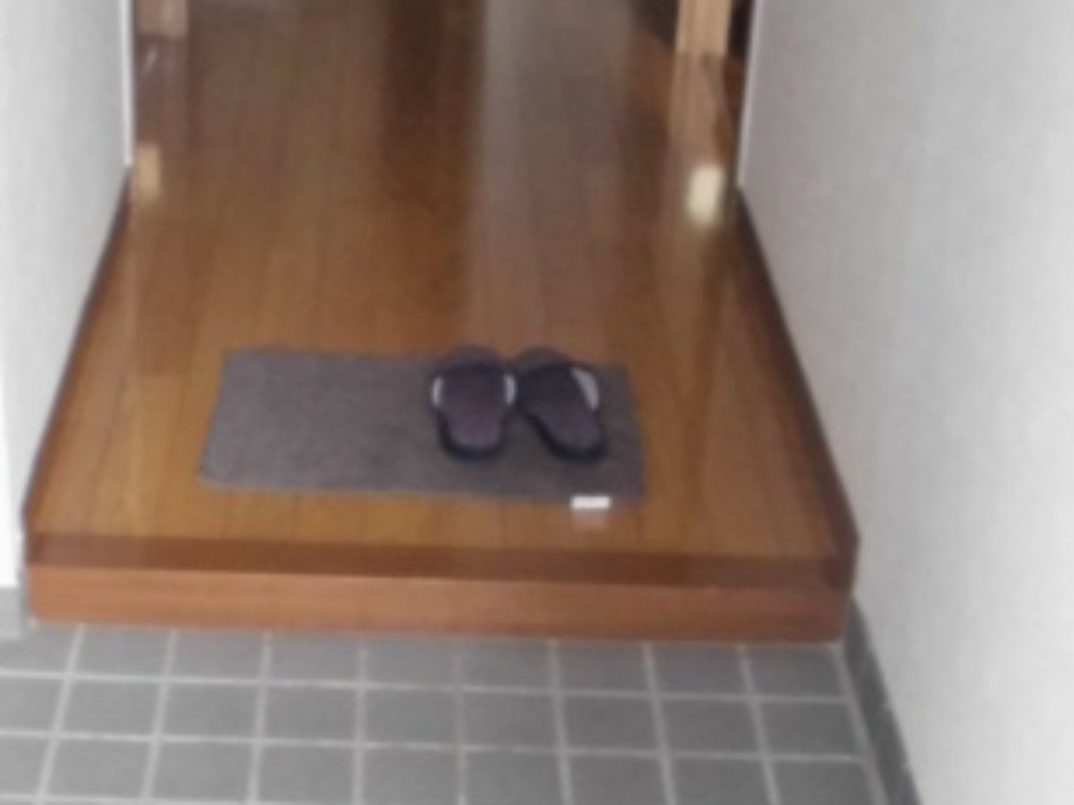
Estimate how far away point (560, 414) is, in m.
2.611
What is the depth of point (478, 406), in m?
2.609
